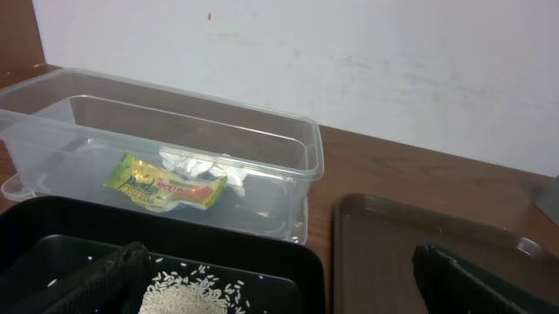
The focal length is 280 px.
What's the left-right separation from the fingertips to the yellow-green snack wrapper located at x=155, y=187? left by 12.4 cm
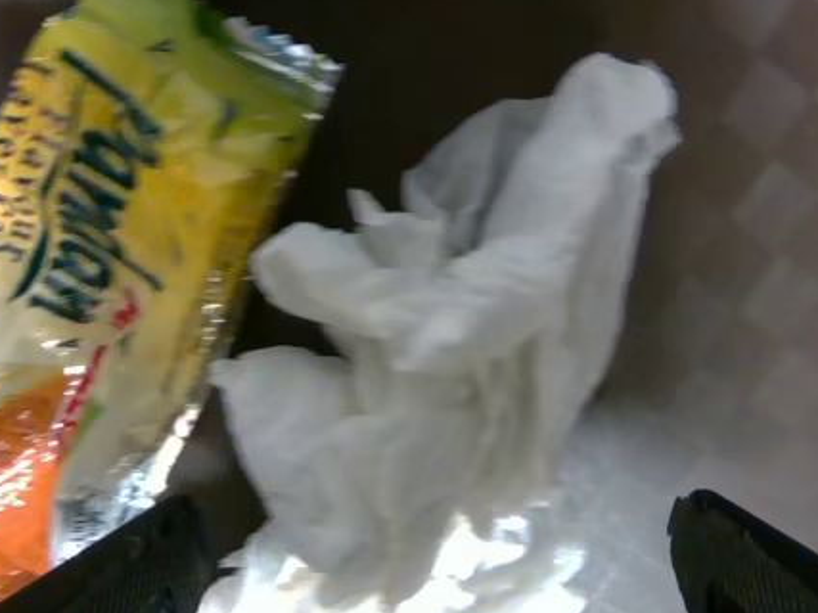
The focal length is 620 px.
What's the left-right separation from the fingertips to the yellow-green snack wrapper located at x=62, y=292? left by 5.9 cm
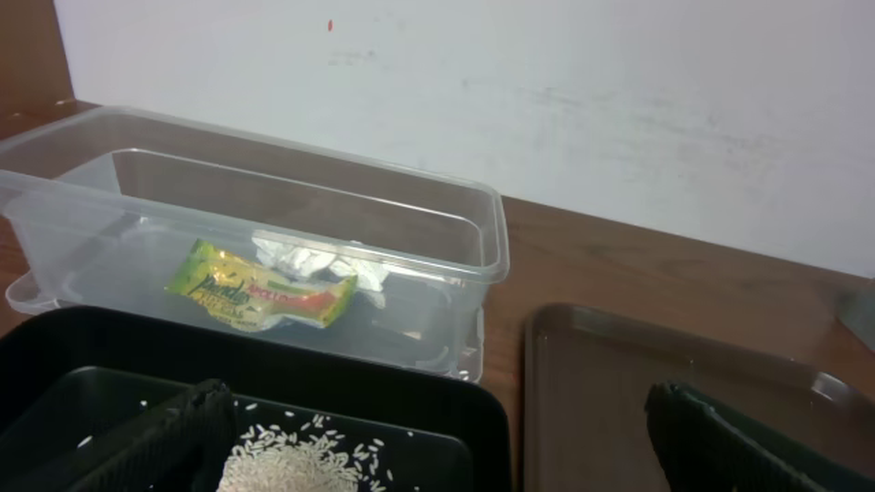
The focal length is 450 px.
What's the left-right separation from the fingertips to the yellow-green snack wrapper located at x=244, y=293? left by 12.4 cm
